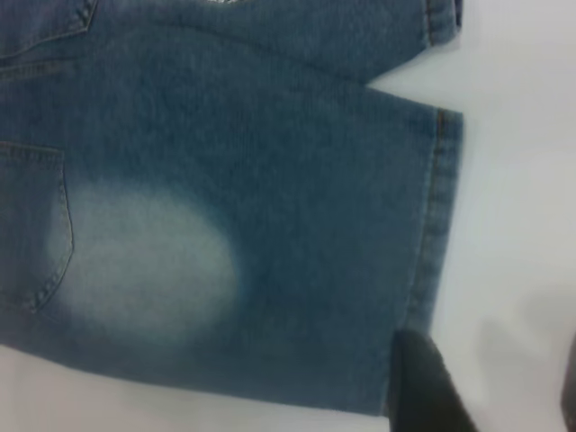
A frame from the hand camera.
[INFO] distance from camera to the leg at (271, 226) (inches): 13.8
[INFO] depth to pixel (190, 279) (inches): 14.2
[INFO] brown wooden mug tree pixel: No brown wooden mug tree in this image
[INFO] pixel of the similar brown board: Not found
